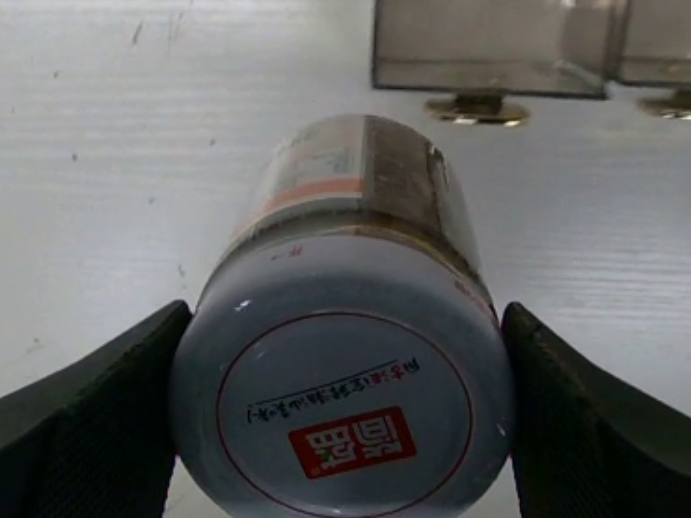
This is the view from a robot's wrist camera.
> Let me know the depth of the spot at (21, 179). [centimeters] Round it. Return JSON.
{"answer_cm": 32}
> Now determine: the spot at (12, 189) or the spot at (12, 466), which is farther from the camera? Return JSON.
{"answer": "spot at (12, 189)"}
> the depth at the spot at (21, 371)? [centimeters] Round it. Return JSON.
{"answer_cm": 35}
> How far from the camera would you say the spot at (222, 293) is? [centimeters] Round it. Return JSON.
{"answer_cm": 12}
